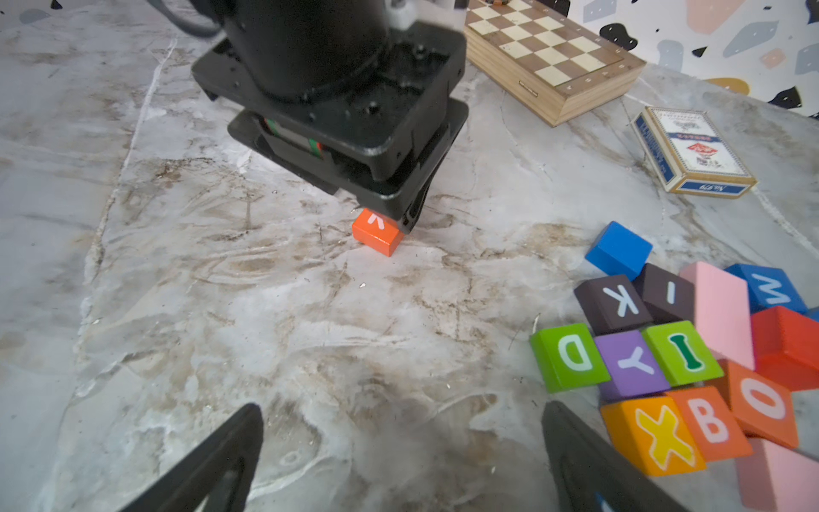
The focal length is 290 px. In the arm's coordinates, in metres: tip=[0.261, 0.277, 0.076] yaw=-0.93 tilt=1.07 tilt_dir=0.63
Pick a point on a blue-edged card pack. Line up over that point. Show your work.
Blue-edged card pack: at (696, 151)
Going straight down, the gripper lands at: (401, 435)
Error right in the image ≈ 0.248 m
Error up in the image ≈ 0.195 m
Image right, in the arm's axes = (cos(yaw), sin(yaw)) = (cos(-0.93), sin(-0.93)) = (0.598, -0.802)
Image up, in the arm's axes = (-sin(yaw), cos(yaw)) = (0.802, 0.598)
Move = error right * image right + error up * image up = 0.248 * (0.598, -0.802) + 0.195 * (0.802, 0.598) = (0.305, -0.082) m
Target = tip + move = (0.261, 0.277) + (0.305, -0.082) = (0.566, 0.195) m
Distance to move = sqrt(0.305^2 + (-0.082)^2) = 0.316 m
Lined up before moving (within 0.02 m)? 0.316 >= 0.02, so no
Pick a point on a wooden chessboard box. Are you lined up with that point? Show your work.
Wooden chessboard box: at (553, 62)
Going straight down, the gripper lands at: (401, 435)
Error right in the image ≈ 0.147 m
Error up in the image ≈ 0.297 m
Image right, in the arm's axes = (cos(yaw), sin(yaw)) = (cos(-0.93), sin(-0.93)) = (0.598, -0.802)
Image up, in the arm's axes = (-sin(yaw), cos(yaw)) = (0.802, 0.598)
Move = error right * image right + error up * image up = 0.147 * (0.598, -0.802) + 0.297 * (0.802, 0.598) = (0.326, 0.060) m
Target = tip + move = (0.261, 0.277) + (0.326, 0.060) = (0.587, 0.337) m
Distance to move = sqrt(0.326^2 + 0.060^2) = 0.331 m
Lined up (within 0.02 m)? 0.331 >= 0.02, so no
